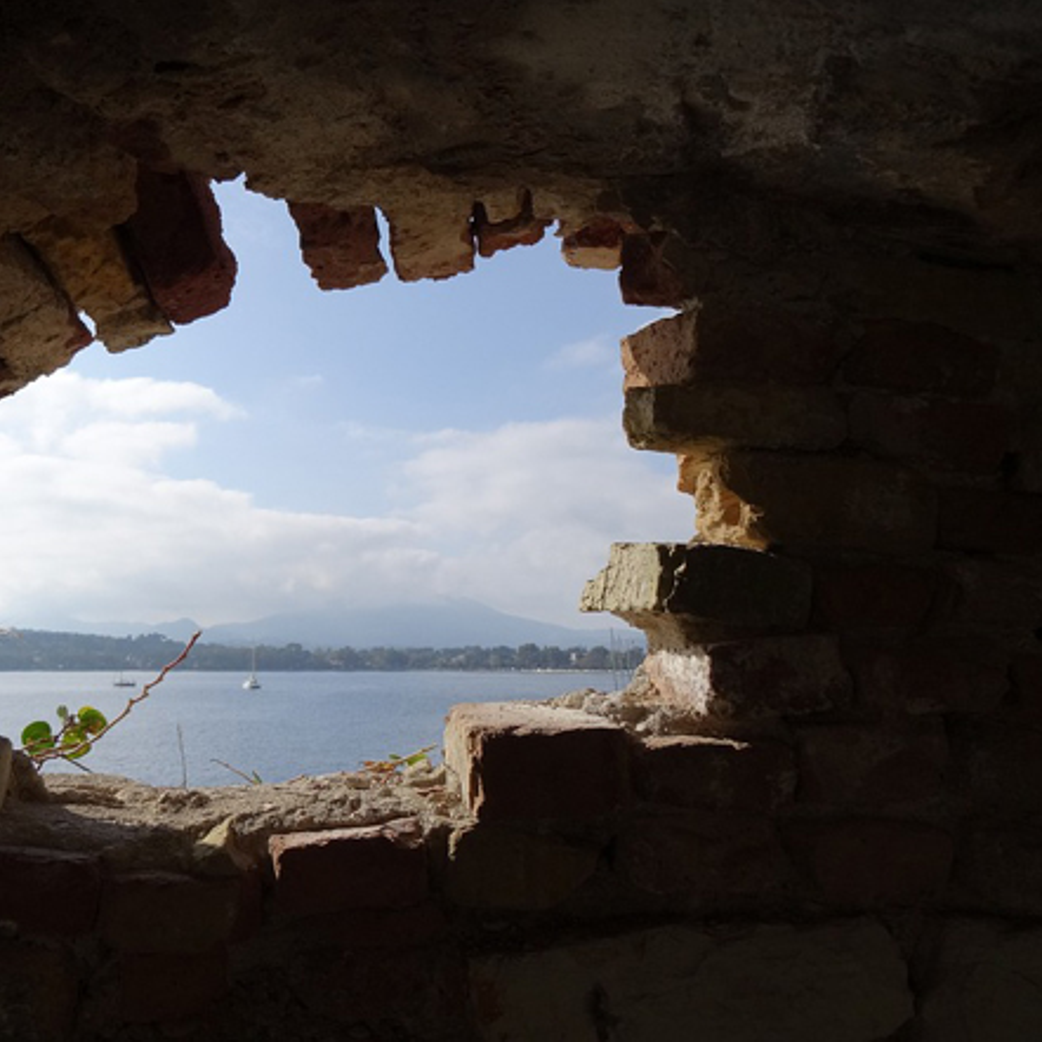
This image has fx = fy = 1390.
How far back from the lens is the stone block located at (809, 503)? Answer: Estimated at 1.40 m.
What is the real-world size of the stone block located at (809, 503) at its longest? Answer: Approximately 0.26 m.
